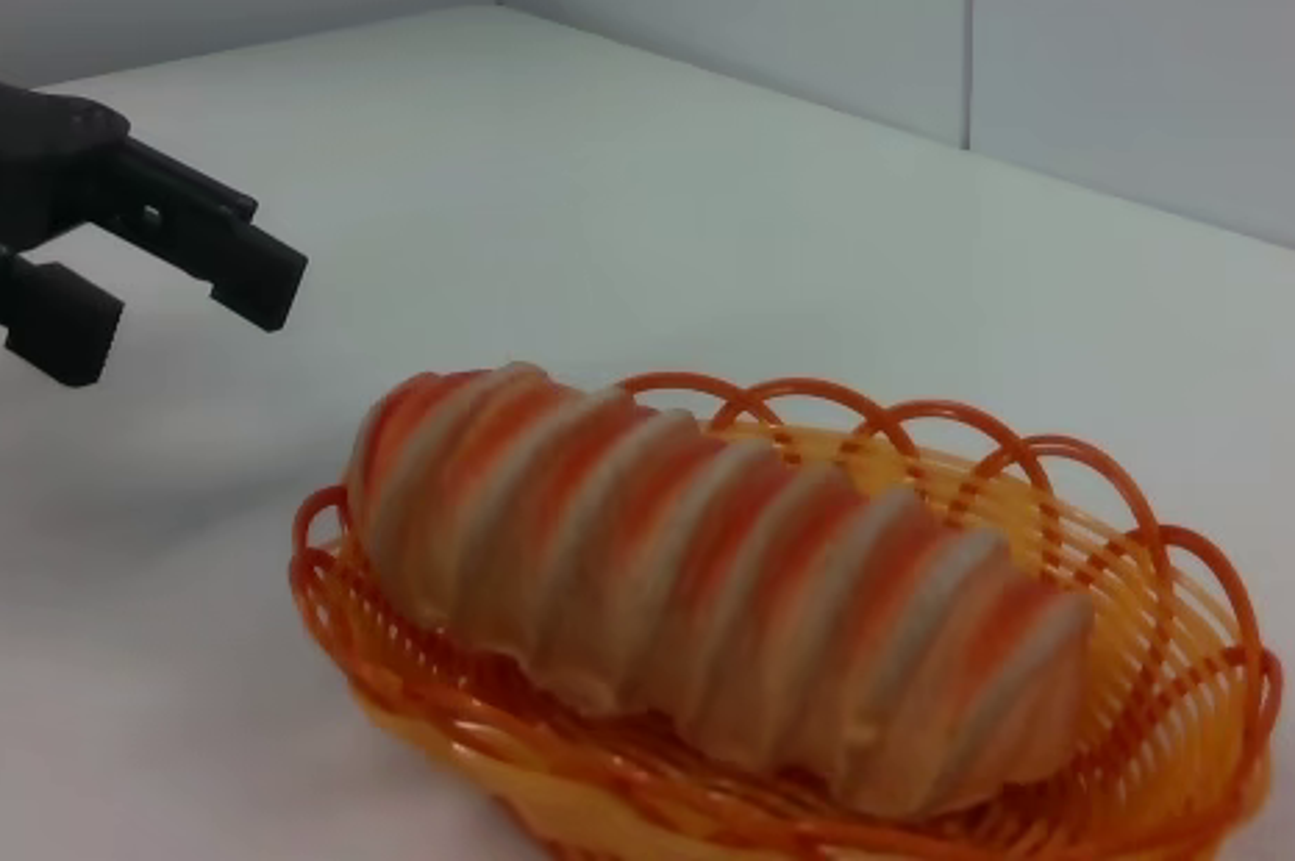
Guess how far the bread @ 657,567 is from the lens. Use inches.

Roughly 12.2in from the viewpoint.

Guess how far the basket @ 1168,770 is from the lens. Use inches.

Roughly 11.6in from the viewpoint.

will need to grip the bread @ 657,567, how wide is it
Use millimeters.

It measures about 57mm.

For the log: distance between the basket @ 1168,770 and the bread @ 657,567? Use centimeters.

Just about 9.5cm.

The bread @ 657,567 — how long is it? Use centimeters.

Maybe 14.9cm.

